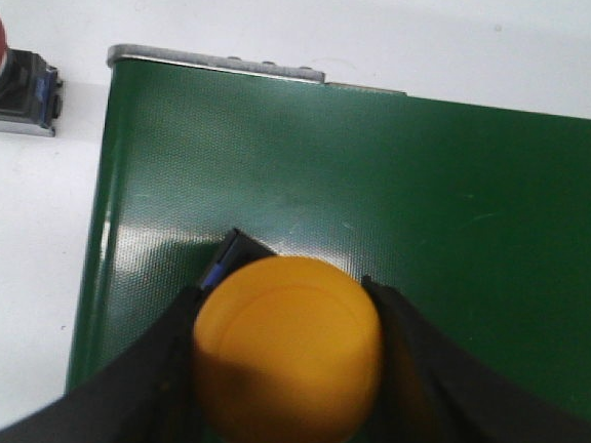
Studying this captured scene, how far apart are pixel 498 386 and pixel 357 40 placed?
0.739ft

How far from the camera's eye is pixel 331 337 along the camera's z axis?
0.339ft

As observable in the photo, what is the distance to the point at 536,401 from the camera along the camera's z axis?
0.249 ft

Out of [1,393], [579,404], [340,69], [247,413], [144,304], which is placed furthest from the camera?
[340,69]

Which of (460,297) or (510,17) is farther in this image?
(510,17)

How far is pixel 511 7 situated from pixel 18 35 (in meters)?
0.263

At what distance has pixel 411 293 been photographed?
18.7cm

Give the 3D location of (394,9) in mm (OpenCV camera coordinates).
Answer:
(54, -116, 274)

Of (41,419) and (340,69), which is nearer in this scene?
(41,419)

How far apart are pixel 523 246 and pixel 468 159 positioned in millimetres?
39

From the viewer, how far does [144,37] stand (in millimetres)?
253

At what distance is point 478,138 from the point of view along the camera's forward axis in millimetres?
197

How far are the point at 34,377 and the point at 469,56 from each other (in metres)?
0.273

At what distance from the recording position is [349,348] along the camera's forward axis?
0.104 meters

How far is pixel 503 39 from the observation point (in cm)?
28.2

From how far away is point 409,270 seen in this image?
188 millimetres

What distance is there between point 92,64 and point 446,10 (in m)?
0.191

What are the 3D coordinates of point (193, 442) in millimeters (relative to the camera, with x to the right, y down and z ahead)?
(-21, 45, 105)

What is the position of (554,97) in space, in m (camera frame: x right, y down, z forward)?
(0.144, -0.069, 0.284)

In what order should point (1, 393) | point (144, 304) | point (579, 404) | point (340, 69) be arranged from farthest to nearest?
point (340, 69) → point (1, 393) → point (579, 404) → point (144, 304)

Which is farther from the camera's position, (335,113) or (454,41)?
(454,41)

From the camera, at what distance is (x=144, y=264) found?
174mm

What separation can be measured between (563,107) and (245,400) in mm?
262
